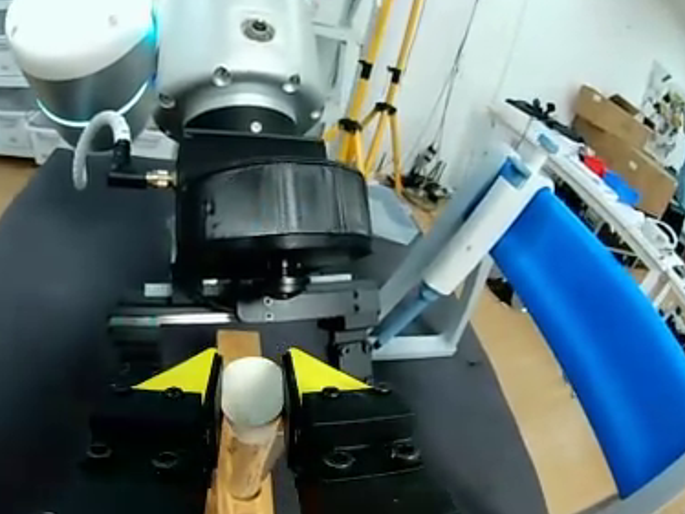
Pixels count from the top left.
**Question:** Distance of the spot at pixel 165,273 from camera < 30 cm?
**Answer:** no

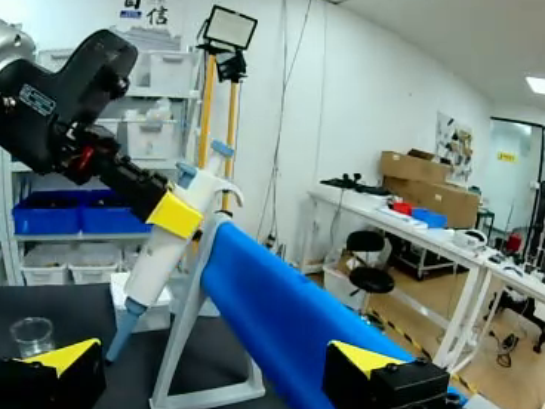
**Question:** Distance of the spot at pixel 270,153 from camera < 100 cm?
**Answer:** no

